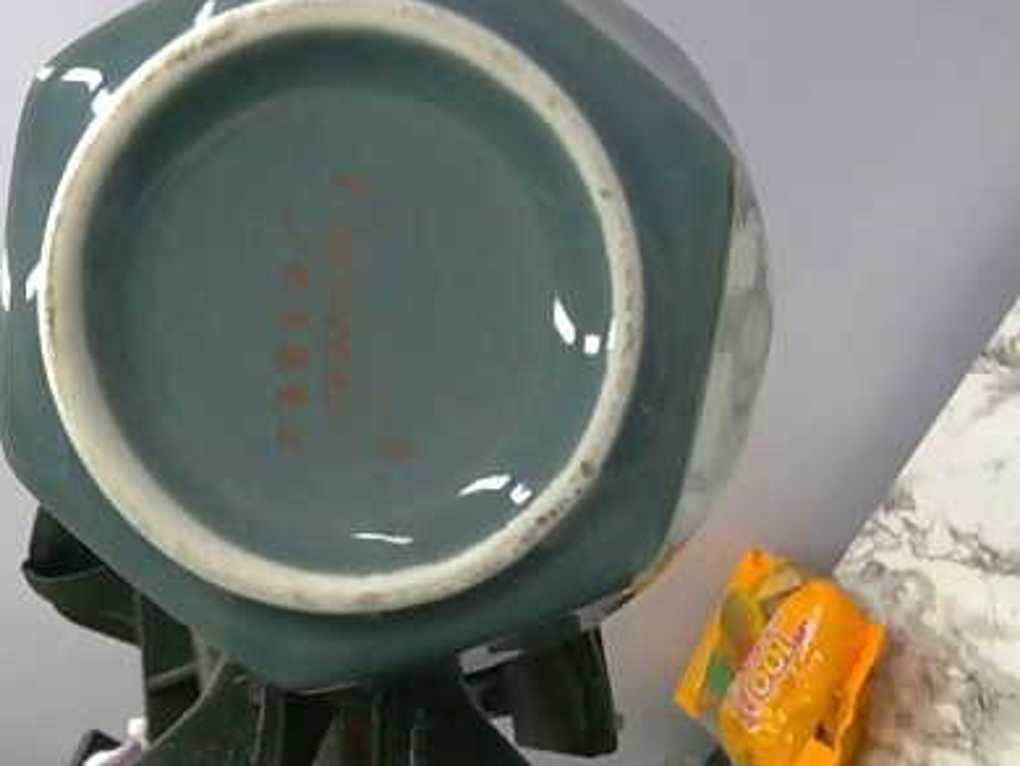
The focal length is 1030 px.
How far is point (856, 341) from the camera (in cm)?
75.5
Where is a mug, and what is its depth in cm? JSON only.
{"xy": [383, 335], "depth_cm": 8.3}
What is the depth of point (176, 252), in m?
0.083
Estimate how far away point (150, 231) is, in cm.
8.2
